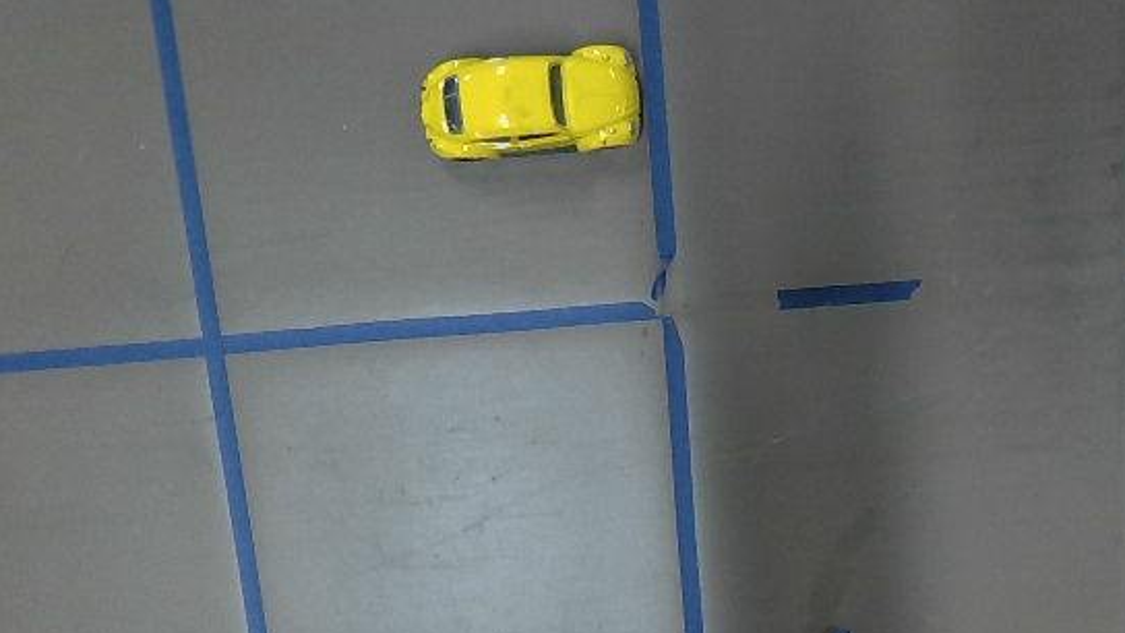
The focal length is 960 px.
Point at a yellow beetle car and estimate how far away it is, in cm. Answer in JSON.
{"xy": [513, 104], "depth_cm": 44.8}
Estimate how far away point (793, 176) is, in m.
0.493
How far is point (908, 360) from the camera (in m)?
0.509
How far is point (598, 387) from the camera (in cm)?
51.1
